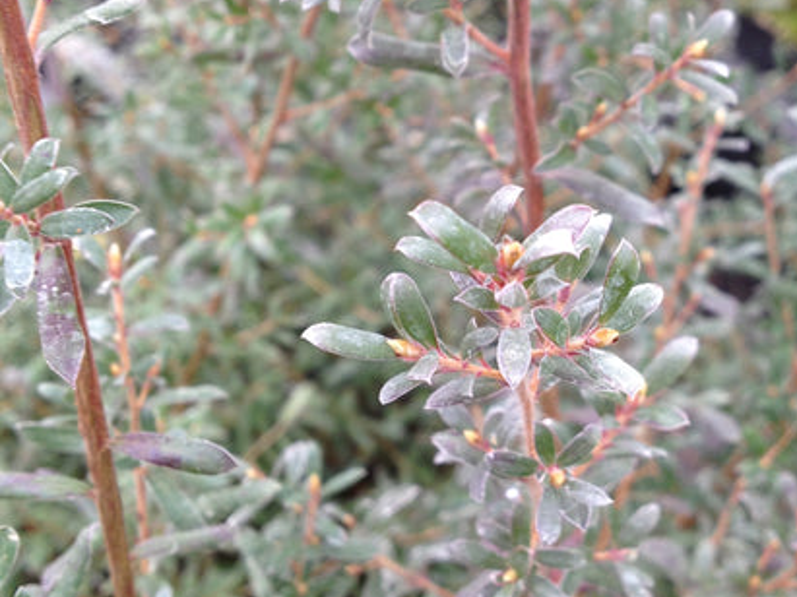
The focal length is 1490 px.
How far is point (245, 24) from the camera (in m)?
0.33
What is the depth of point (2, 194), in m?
0.20
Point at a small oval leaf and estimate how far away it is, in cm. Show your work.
Location: (175, 452)
Edges: (113, 440), (235, 464)
Span in the image = √((235 - 113)² + (464 - 440)²) = 124 px
Actual span ≈ 1.9 cm
Distance = focal length × actual span / span in the image = 1490 × 1.9 / 124 = 22.8 cm
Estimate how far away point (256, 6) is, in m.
0.33
